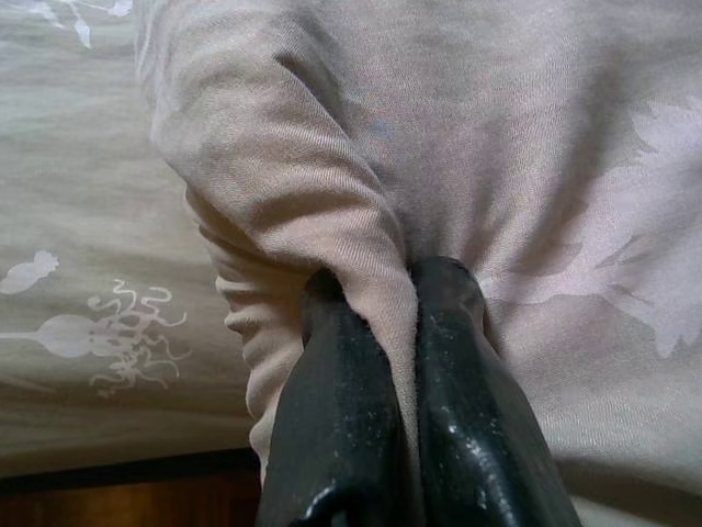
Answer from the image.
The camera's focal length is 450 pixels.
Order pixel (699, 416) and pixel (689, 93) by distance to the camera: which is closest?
Pixel (699, 416)
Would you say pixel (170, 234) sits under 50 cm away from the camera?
Yes
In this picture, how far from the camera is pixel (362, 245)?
Approximately 7.6 cm
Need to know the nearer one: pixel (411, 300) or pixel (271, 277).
Pixel (411, 300)
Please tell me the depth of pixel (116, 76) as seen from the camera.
Approximately 26.0 cm
